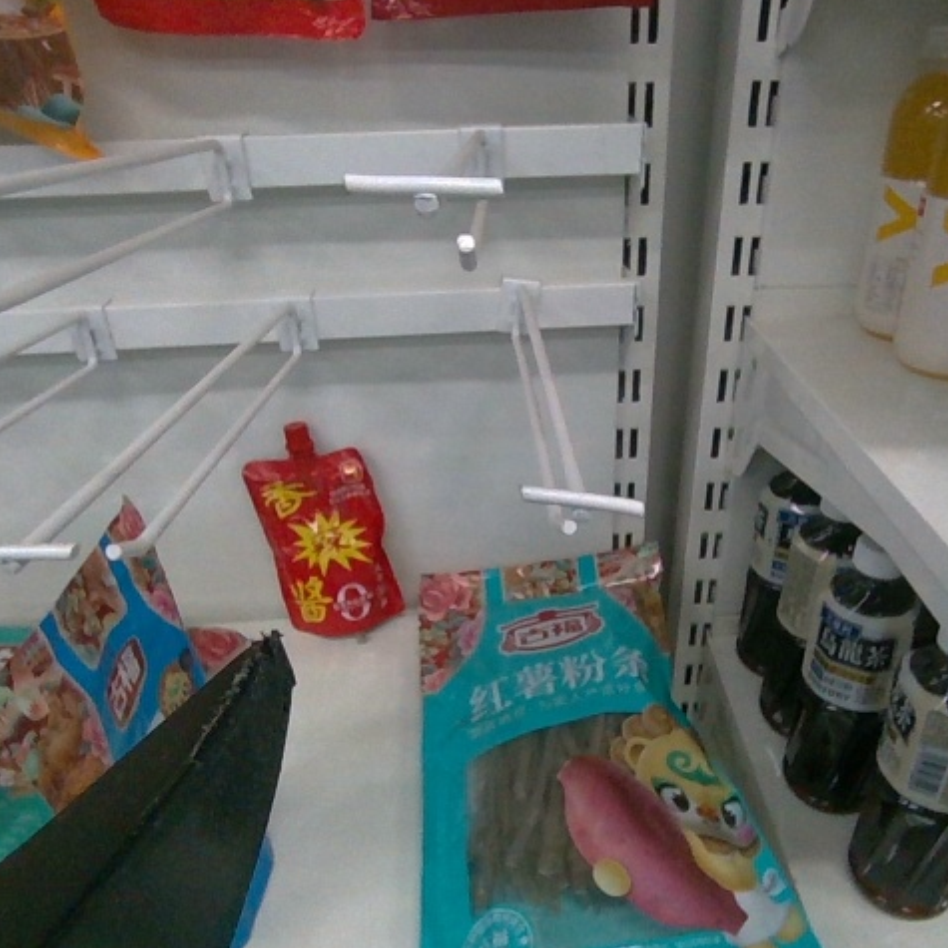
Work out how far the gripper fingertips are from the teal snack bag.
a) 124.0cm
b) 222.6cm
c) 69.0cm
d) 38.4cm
d)
